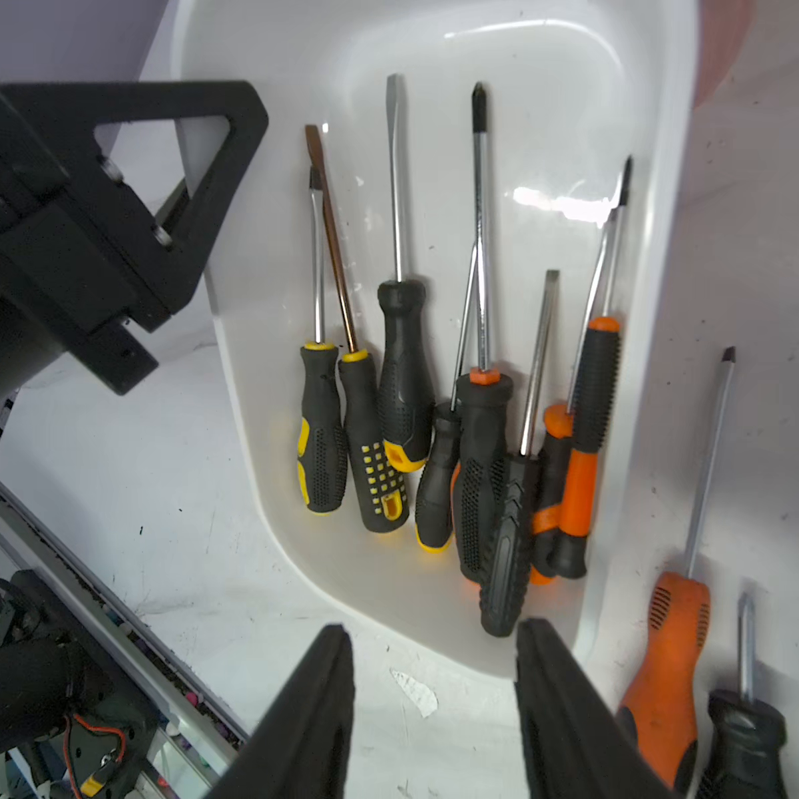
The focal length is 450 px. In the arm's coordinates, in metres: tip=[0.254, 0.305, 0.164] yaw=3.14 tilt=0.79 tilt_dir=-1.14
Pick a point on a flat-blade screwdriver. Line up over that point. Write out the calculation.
Flat-blade screwdriver: at (507, 550)
Spot straight below the gripper: (532, 579)
Error right in the picture ~ -0.008 m
Error up in the picture ~ 0.011 m
Picture right, in the arm's axes = (cos(yaw), sin(yaw)) = (cos(3.14), sin(3.14)) = (-1.000, 0.002)
Picture up, in the arm's axes = (-sin(yaw), cos(yaw)) = (-0.002, -1.000)
Move = error right * picture right + error up * picture up = -0.008 * (-1.000, 0.002) + 0.011 * (-0.002, -1.000) = (0.008, -0.011) m
New position = tip + move = (0.254, 0.305) + (0.008, -0.011) = (0.262, 0.294) m
Distance to move = sqrt(0.008**2 + (-0.011)**2) = 0.014 m
Lined up before moving (within 0.02 m)? 0.014 < 0.02, so yes
